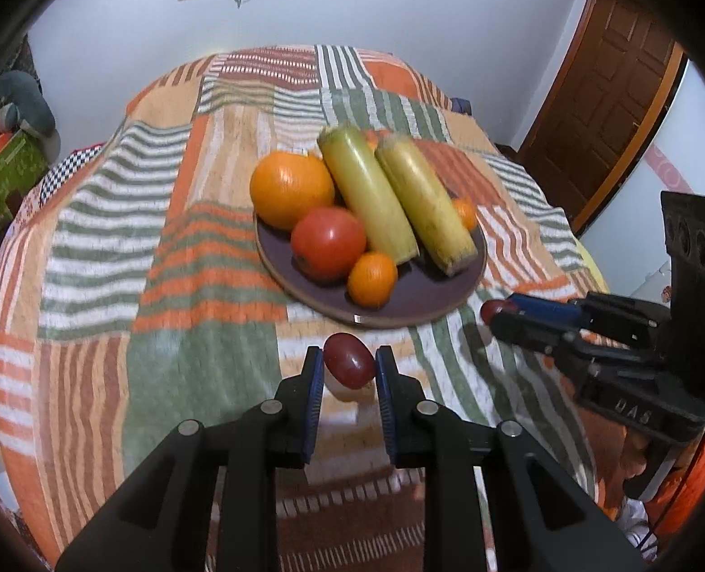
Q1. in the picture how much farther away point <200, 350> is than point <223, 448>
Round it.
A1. 0.08 metres

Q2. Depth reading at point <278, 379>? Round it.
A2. 0.14 metres

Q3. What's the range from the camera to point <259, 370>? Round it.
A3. 0.14 metres

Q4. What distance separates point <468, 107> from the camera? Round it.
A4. 1.15 metres

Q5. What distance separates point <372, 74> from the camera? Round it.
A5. 0.44 metres

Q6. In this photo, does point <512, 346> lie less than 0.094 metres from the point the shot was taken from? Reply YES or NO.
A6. NO

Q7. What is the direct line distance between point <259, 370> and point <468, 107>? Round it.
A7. 1.55 metres

